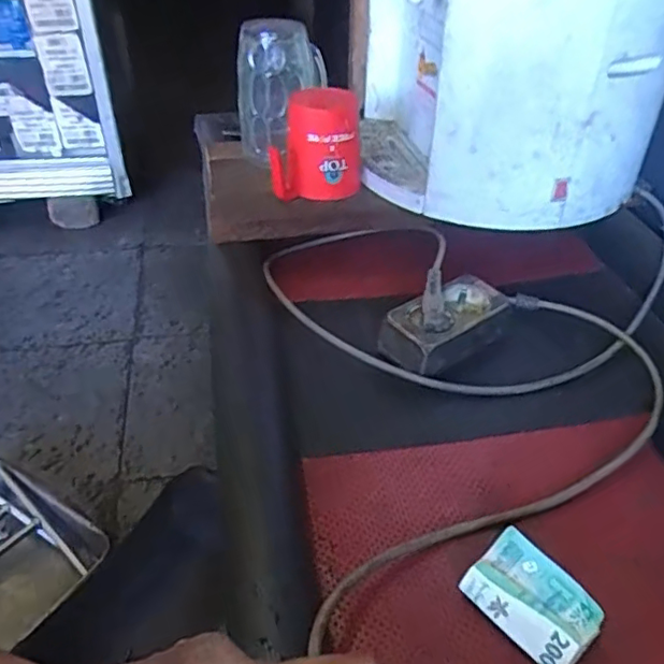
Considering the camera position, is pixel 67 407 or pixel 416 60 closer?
pixel 416 60

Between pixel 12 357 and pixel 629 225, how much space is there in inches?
35.60

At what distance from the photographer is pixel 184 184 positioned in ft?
4.46

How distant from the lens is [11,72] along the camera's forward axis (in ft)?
3.76

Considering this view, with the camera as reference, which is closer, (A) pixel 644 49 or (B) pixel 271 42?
(A) pixel 644 49

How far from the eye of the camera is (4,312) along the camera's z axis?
109.1cm

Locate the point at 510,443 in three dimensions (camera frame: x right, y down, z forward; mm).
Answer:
(129, 80, 441)

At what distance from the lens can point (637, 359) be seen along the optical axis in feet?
1.62

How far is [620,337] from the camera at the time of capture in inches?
20.08

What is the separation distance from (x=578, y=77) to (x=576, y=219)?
5.03 inches

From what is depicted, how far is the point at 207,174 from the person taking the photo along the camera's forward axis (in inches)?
25.39

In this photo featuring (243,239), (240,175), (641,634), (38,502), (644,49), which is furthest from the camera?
(38,502)

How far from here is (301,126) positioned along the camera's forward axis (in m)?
0.55

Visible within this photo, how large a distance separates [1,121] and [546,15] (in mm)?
1106

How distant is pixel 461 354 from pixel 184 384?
562 mm

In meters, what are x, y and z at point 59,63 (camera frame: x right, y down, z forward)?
(-0.496, -0.489, 1.127)

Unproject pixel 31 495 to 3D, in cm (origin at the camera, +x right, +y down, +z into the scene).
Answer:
(-35.6, 19.4, 74.2)

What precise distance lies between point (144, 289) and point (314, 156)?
26.45 inches

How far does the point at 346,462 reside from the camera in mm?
417

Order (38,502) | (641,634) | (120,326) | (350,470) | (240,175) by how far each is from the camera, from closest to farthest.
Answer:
1. (641,634)
2. (350,470)
3. (240,175)
4. (38,502)
5. (120,326)

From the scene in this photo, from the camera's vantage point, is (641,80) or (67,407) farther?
(67,407)

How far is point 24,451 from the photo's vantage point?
0.85 m

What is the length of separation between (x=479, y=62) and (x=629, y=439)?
0.982 ft
